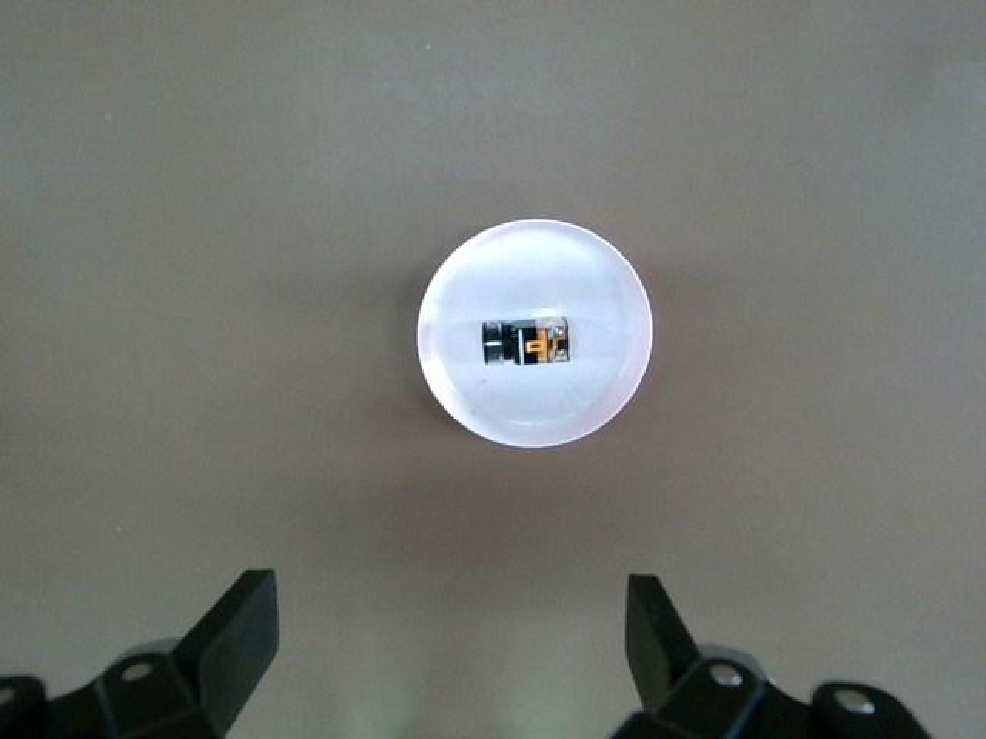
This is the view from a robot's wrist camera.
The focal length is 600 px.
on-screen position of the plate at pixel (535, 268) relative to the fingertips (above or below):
Above.
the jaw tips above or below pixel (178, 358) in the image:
Below.
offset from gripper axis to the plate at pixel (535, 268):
Right 4.4 cm, up 10.5 cm.
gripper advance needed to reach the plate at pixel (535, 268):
31.9 cm.
